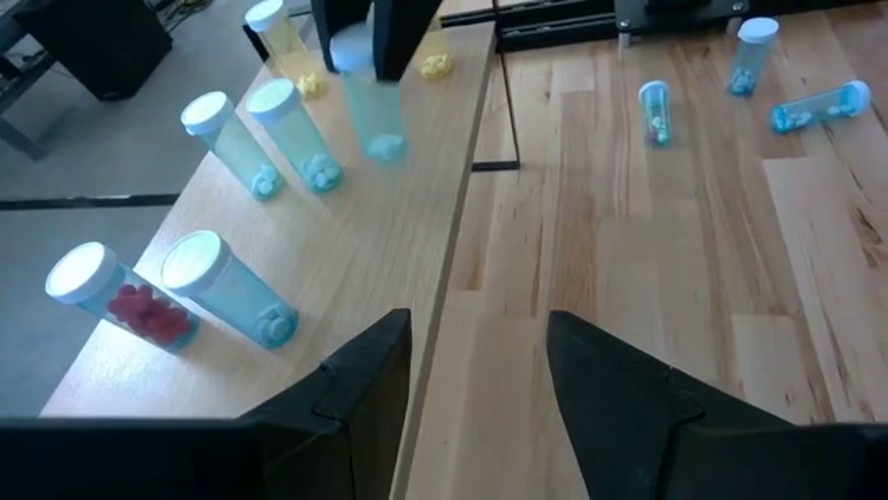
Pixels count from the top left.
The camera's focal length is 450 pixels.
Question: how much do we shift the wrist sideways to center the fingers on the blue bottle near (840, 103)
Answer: 0.312 m right.

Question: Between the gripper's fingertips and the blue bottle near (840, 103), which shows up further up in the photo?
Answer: The blue bottle near (840, 103).

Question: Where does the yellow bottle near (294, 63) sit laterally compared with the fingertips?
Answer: 0.116 m left.

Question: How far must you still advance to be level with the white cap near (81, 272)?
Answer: 0.070 m.

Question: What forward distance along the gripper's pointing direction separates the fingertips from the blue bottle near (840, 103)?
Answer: 0.291 m.

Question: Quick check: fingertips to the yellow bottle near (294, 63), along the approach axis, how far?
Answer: 0.237 m.

